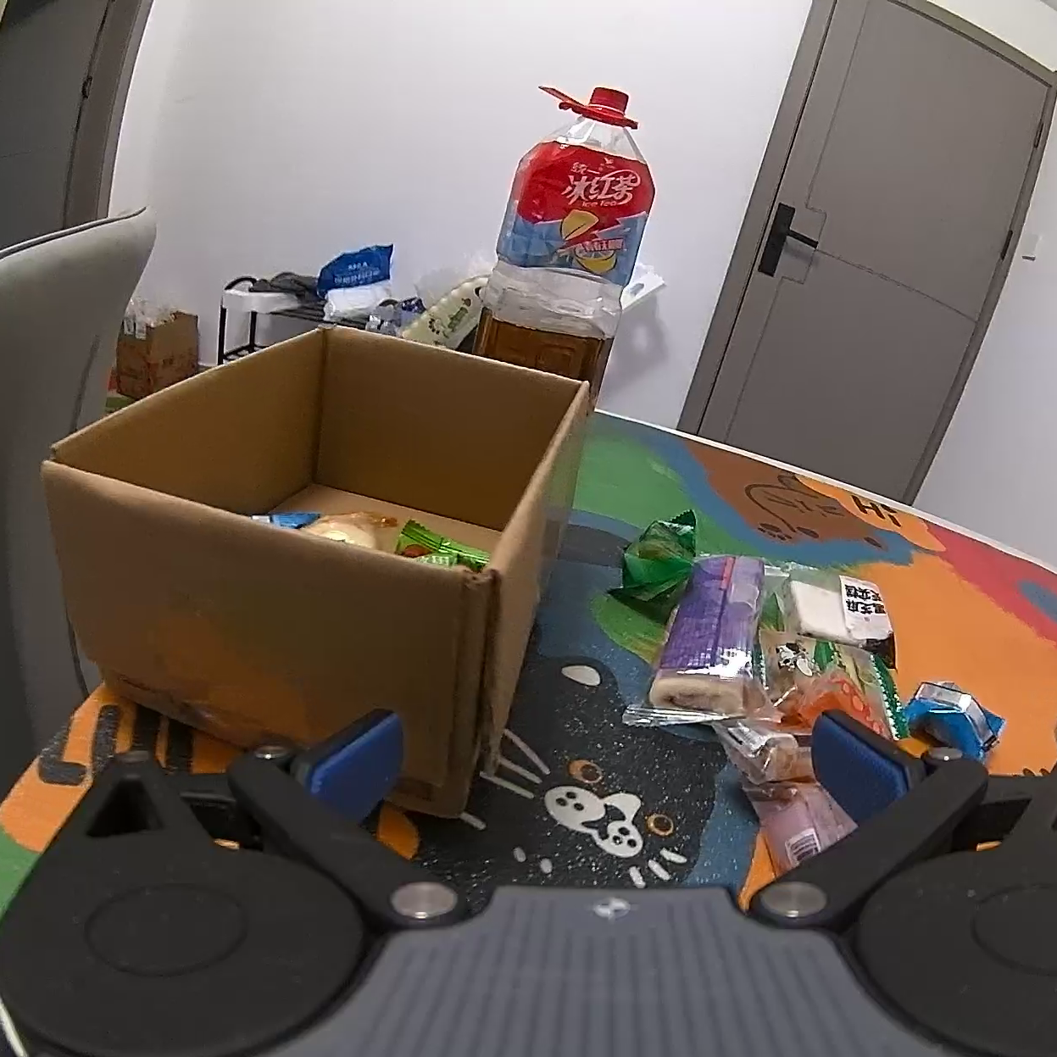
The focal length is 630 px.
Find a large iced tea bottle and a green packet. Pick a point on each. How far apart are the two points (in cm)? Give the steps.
Large iced tea bottle: pixel (570, 255), depth: about 43.2 cm
Green packet: pixel (659, 560), depth: about 32.2 cm
Difference across the image: about 23.7 cm
Depth difference = 43.2 - 32.2 = 11.0 cm
Total distance = sqrt(difference across the image^2 + depth difference^2) = sqrt(23.7^2 + 11.0^2) = 26.1 cm
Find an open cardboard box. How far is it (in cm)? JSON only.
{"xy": [277, 611], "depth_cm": 14.4}
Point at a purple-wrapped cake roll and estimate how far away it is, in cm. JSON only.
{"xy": [714, 628], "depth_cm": 27.7}
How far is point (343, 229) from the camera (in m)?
1.747
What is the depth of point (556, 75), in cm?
146.4
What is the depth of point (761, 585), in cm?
31.8
